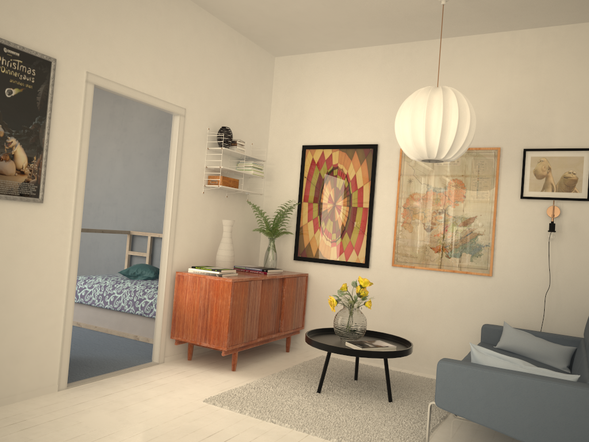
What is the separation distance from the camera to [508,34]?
4.20m

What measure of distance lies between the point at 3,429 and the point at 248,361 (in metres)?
2.03

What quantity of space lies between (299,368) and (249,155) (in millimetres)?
2055

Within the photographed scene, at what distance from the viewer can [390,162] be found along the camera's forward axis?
461cm

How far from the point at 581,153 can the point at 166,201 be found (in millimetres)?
3224

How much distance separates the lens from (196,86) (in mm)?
4211

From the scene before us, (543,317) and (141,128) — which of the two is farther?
(141,128)

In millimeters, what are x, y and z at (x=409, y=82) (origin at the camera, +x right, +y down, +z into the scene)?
(1030, -1208, 4577)

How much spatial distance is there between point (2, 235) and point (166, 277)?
1.38 m

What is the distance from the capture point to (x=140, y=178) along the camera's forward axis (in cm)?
607

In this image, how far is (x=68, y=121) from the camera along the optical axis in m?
3.17

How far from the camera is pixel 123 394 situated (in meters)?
3.24

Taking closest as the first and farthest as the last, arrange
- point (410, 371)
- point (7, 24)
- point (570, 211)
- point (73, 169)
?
point (7, 24) → point (73, 169) → point (570, 211) → point (410, 371)

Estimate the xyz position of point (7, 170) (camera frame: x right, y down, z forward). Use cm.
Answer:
(-159, -26, 283)

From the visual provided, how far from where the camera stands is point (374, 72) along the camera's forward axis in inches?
187

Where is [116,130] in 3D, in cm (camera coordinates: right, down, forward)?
(-220, -107, 631)

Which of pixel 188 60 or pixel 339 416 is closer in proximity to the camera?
pixel 339 416

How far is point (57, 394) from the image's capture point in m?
3.15

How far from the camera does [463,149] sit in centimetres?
340

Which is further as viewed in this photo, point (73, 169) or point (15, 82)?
point (73, 169)

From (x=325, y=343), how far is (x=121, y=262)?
3461mm

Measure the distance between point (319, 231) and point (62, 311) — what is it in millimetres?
2430

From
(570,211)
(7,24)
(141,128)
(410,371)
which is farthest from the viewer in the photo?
(141,128)
